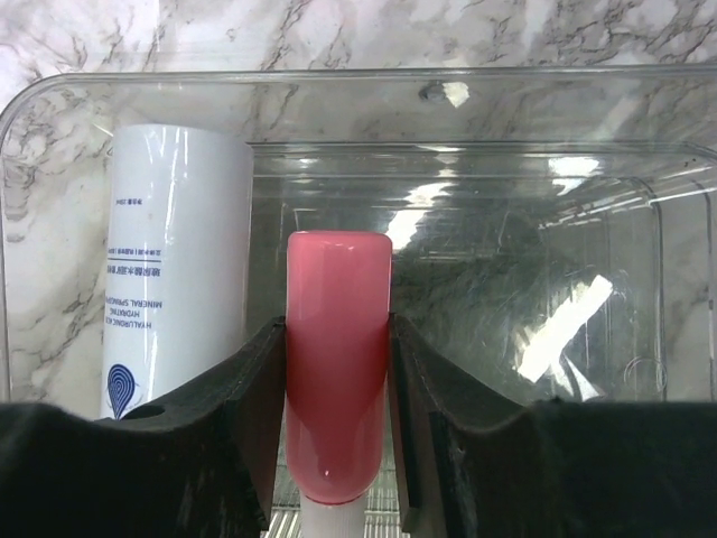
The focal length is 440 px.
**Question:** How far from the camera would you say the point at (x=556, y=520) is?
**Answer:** 3.4 centimetres

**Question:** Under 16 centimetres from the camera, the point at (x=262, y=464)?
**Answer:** yes

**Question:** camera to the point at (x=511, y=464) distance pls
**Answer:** 4.3 centimetres

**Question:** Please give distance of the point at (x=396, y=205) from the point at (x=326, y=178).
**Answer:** 4.7 centimetres

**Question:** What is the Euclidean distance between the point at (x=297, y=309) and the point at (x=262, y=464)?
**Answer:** 4.6 centimetres

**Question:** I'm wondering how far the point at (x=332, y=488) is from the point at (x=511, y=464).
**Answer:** 10.8 centimetres

